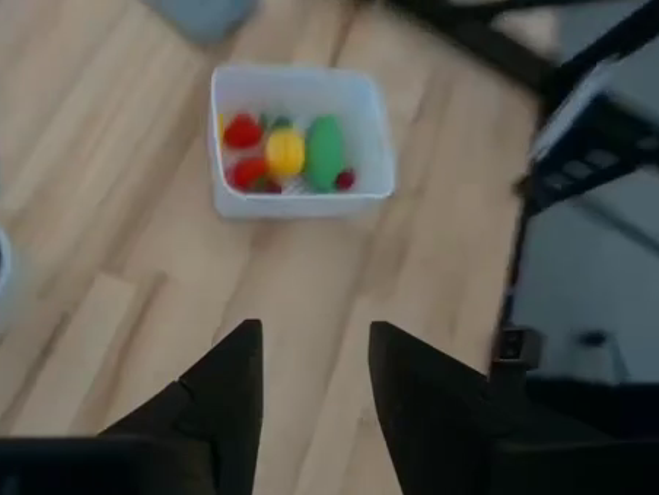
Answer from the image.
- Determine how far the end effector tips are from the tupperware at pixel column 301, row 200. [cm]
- Approx. 39 cm.
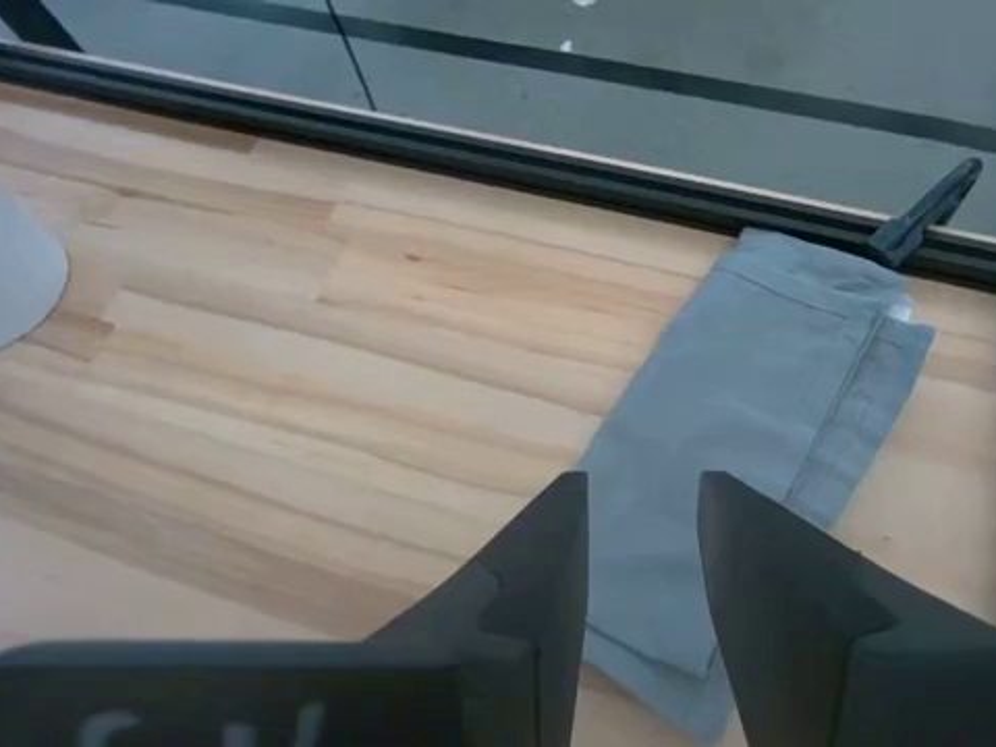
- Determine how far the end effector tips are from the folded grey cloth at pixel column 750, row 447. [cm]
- Approx. 25 cm.
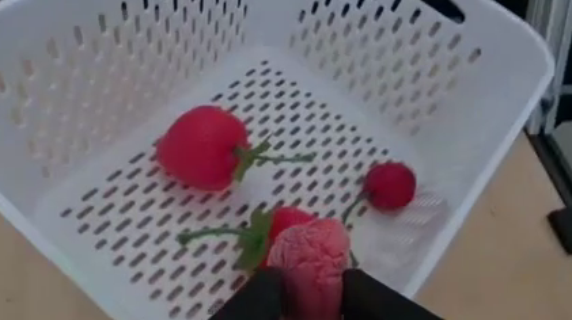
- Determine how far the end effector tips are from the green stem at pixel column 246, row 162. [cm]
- Approx. 12 cm.
